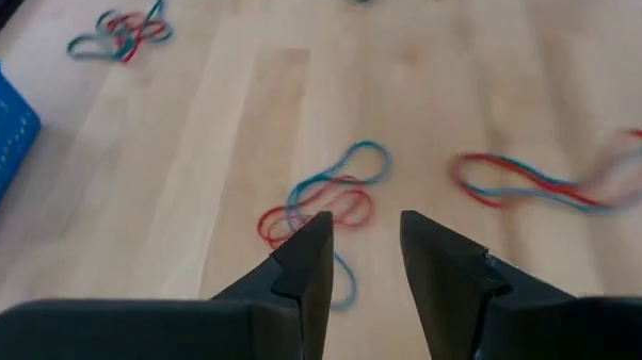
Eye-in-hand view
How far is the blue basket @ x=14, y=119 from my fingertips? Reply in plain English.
Estimated at 31.1 cm.
